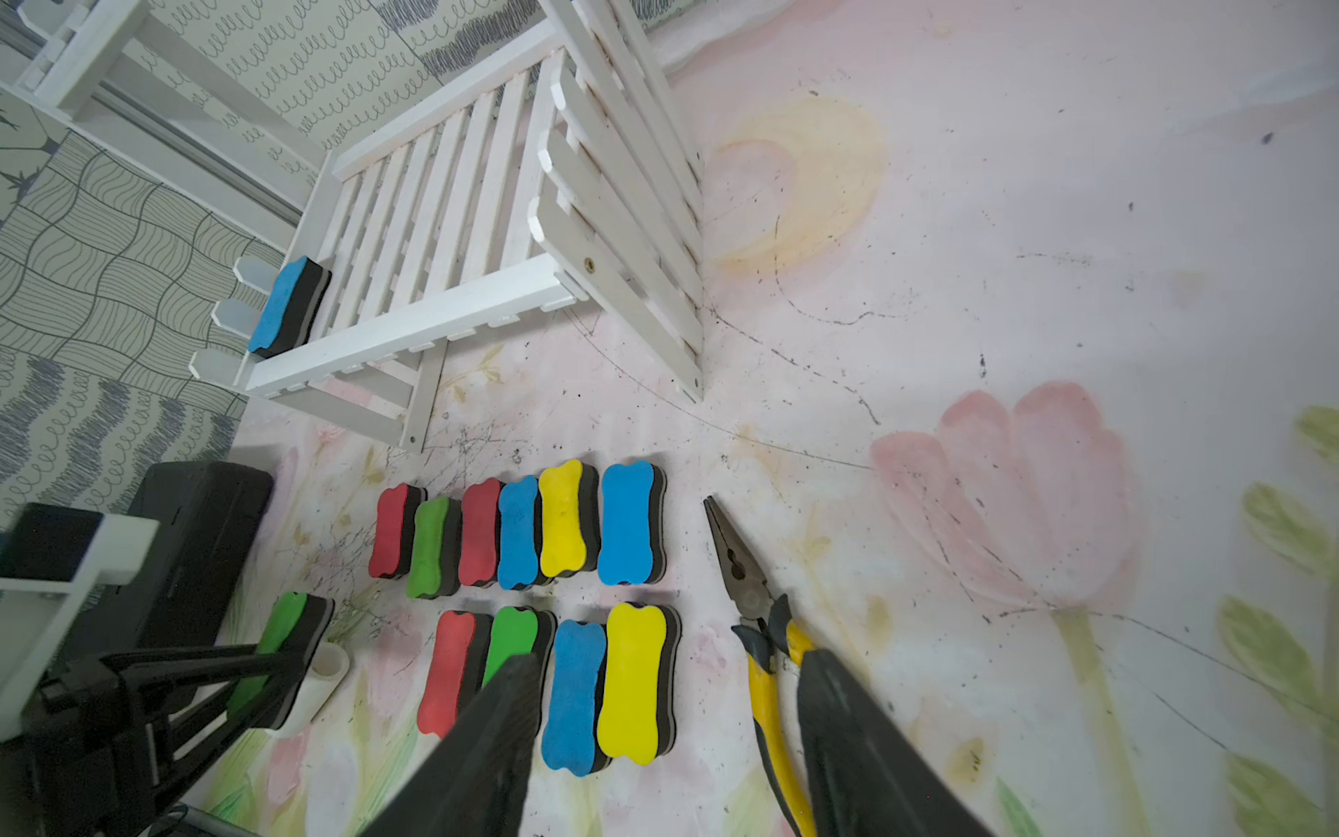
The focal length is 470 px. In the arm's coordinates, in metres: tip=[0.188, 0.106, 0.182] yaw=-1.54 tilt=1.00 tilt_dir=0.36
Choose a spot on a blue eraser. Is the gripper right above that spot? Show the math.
Blue eraser: pixel (280, 304)
Where the gripper would land: (820, 666)
Offset right in the image ≈ -0.307 m
Offset up in the image ≈ 0.204 m
Image right, in the arm's axes = (cos(yaw), sin(yaw)) = (cos(-1.54), sin(-1.54)) = (0.031, -1.000)
Image up, in the arm's axes = (-sin(yaw), cos(yaw)) = (1.000, 0.031)
Move = offset right × image right + offset up × image up = -0.307 × (0.031, -1.000) + 0.204 × (1.000, 0.031) = (0.194, 0.313) m
Goal = tip + move = (0.188, 0.106) + (0.194, 0.313) = (0.382, 0.419) m
Length of the move = √(0.194² + 0.313²) = 0.368 m
Lined up (within 0.02 m)? 0.368 ≥ 0.02, so no
